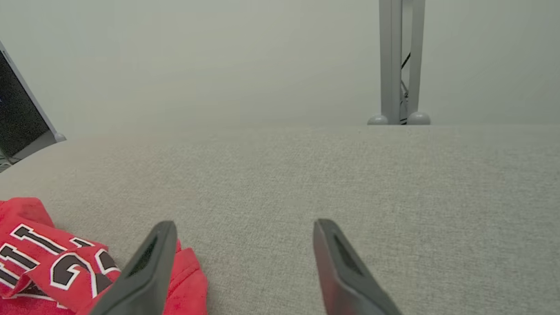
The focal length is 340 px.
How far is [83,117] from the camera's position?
0.95m

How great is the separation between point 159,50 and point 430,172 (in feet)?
2.14

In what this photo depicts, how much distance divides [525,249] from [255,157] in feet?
0.82

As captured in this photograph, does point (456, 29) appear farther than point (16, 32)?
No

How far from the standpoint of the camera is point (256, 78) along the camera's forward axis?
731mm

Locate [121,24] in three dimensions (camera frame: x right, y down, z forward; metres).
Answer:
(-0.349, -0.294, 0.749)

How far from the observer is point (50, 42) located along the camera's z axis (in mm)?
828

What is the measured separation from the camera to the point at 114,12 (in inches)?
29.00

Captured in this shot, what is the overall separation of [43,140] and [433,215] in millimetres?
1984

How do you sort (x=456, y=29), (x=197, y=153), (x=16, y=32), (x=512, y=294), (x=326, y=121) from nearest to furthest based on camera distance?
(x=512, y=294) → (x=197, y=153) → (x=456, y=29) → (x=326, y=121) → (x=16, y=32)

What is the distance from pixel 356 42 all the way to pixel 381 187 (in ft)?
1.37

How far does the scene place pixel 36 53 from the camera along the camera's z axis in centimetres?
86.2

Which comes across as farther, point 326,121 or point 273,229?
point 326,121

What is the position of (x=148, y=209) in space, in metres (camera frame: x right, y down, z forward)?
(-0.132, 0.052, 0.324)

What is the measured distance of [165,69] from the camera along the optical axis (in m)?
0.78

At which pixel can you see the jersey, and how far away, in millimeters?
[26,282], 210 millimeters

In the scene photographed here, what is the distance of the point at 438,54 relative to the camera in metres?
0.62

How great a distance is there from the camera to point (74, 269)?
0.654 feet
